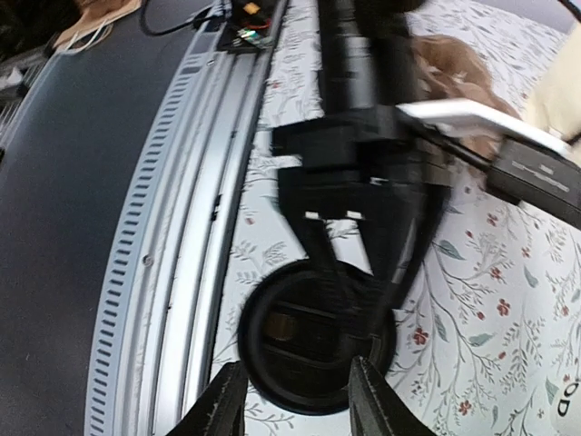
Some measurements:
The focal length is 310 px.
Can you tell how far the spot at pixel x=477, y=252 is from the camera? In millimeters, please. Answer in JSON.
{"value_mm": 272}
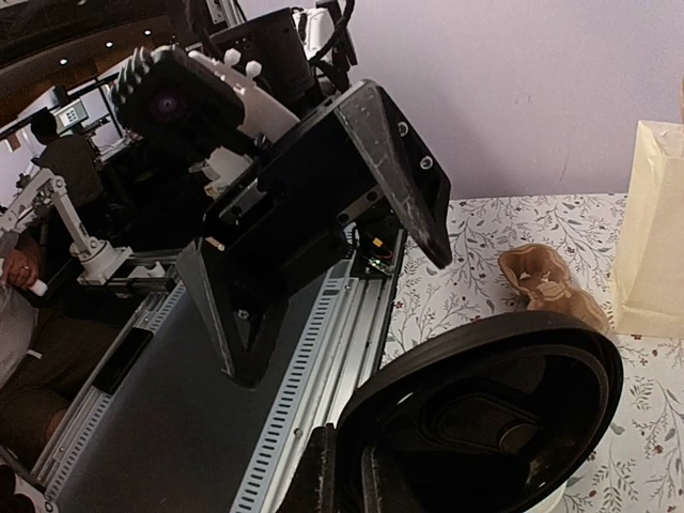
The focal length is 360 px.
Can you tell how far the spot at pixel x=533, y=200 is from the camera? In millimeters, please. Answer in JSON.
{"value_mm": 706}
